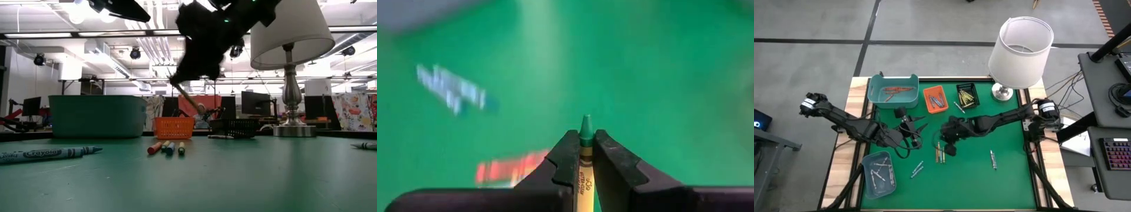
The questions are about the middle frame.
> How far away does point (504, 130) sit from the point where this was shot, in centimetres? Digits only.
22.9
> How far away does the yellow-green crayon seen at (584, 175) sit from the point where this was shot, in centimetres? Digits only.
10.5
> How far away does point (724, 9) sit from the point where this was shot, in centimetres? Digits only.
25.8
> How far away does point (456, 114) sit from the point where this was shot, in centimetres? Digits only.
24.4
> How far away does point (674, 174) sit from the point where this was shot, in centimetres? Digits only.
19.3
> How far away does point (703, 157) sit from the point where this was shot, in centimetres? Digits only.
19.6
